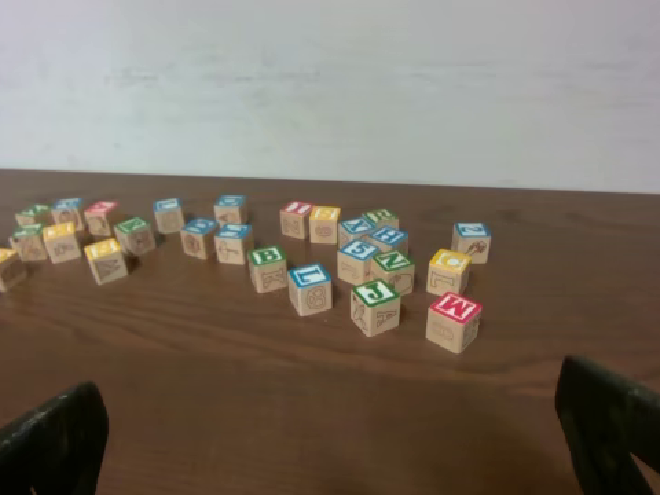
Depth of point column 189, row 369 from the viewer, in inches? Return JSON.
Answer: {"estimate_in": 13.2}
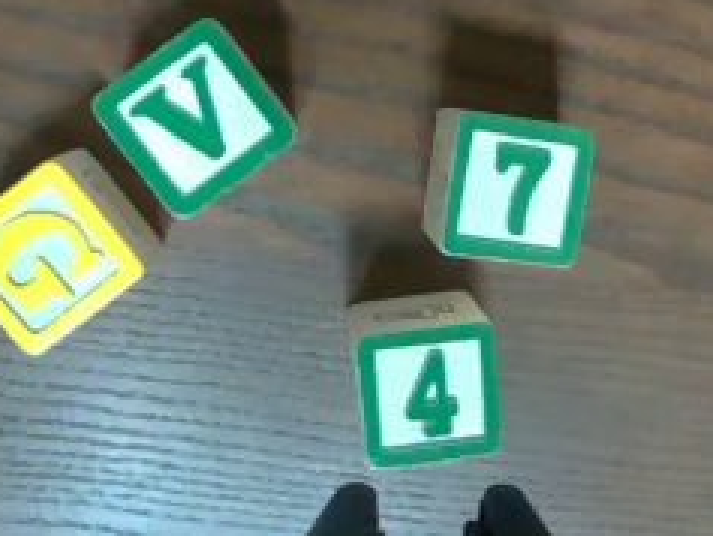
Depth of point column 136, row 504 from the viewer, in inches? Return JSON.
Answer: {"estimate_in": 9.6}
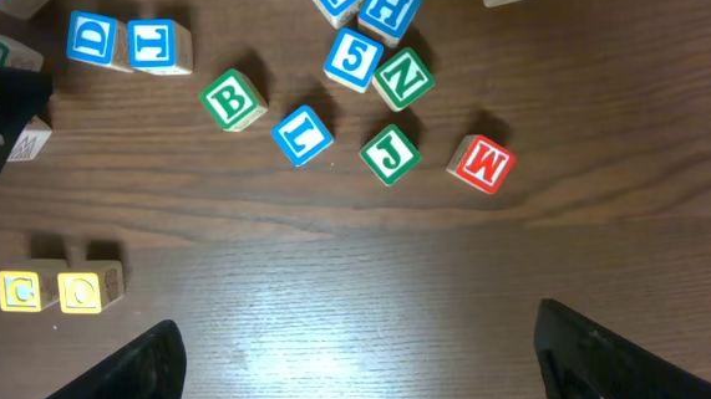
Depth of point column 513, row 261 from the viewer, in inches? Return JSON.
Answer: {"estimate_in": 12.1}
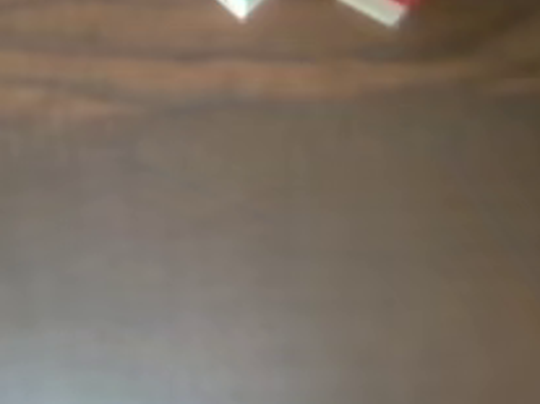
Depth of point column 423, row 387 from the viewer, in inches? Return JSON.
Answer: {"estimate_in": 14.4}
